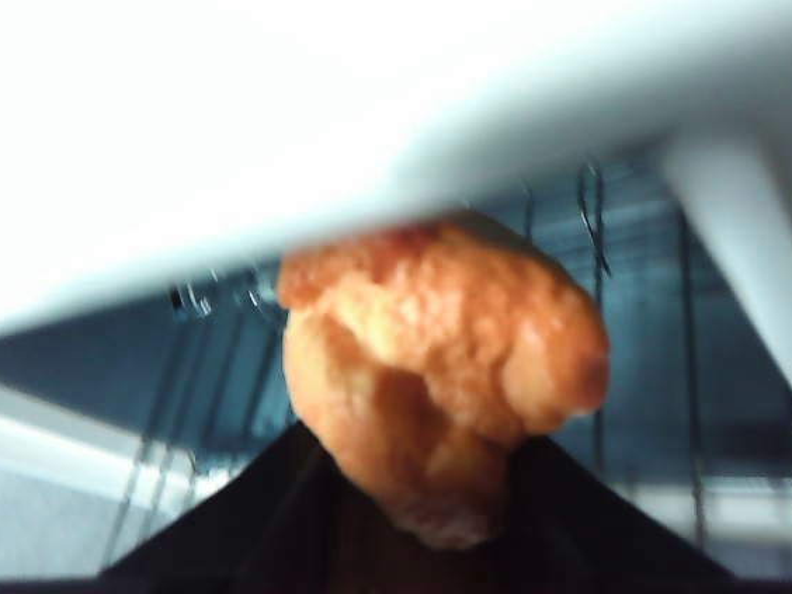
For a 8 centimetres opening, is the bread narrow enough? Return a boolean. true
